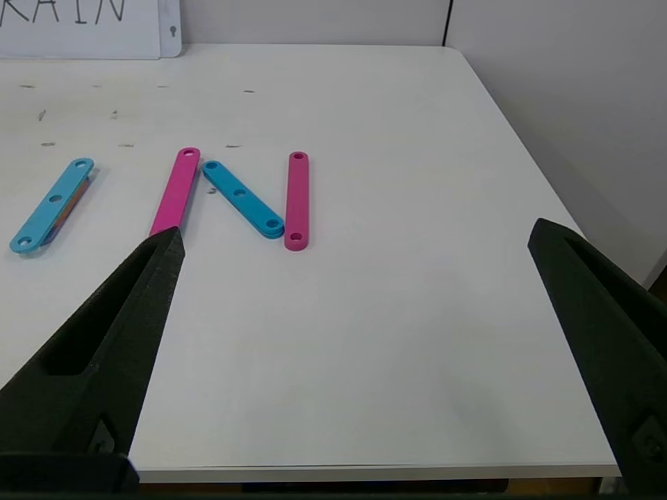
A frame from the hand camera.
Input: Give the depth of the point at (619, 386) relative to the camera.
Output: Roughly 88 mm from the viewpoint.
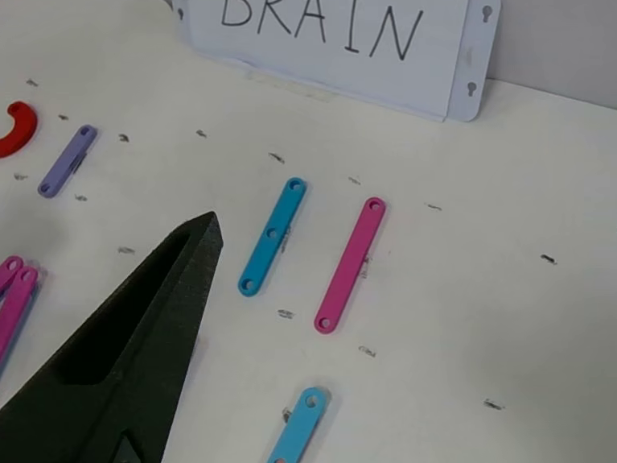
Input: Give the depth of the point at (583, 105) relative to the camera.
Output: Roughly 461 mm from the viewpoint.
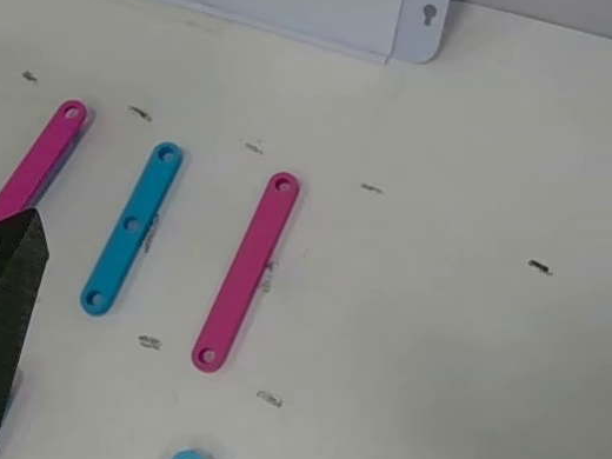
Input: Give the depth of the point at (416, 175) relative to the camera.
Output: Roughly 464 mm from the viewpoint.
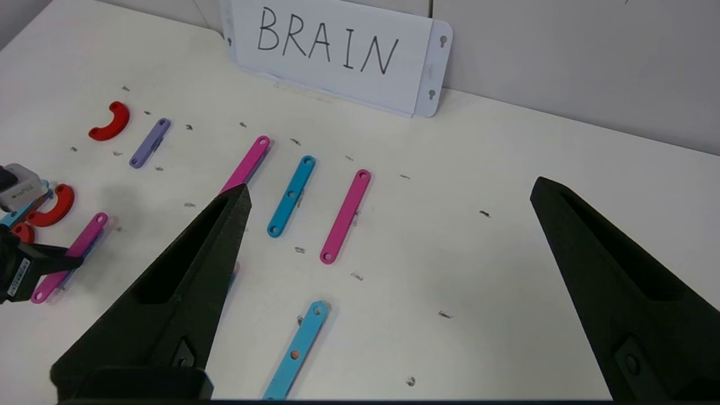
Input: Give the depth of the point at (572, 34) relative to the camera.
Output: Roughly 378 mm from the viewpoint.
